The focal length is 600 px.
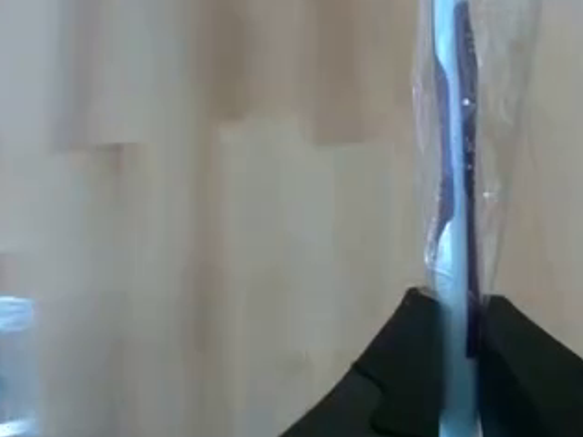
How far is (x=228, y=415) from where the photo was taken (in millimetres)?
248

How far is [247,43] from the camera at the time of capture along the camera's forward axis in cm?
28.3

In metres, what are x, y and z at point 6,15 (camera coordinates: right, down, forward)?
(-0.148, -0.107, 0.345)

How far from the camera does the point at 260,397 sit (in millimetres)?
245

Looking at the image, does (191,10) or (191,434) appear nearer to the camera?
(191,434)

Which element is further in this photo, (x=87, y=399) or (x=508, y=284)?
(x=87, y=399)

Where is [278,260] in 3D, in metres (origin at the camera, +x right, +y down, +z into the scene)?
(-0.004, 0.017, 0.254)

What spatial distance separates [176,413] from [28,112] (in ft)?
0.558

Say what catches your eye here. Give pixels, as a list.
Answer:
- wrapped toothbrush (454, 99)

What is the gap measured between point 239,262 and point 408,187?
0.078 m

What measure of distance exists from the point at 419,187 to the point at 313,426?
7.21 inches

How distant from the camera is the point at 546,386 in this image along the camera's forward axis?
0.220 feet

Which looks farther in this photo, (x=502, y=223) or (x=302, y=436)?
(x=502, y=223)

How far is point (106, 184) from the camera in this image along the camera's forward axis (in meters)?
0.296

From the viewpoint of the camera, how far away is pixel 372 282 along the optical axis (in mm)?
236

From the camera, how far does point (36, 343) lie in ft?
0.959

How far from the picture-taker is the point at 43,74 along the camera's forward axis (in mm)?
326

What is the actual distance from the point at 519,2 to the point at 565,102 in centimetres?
4.7
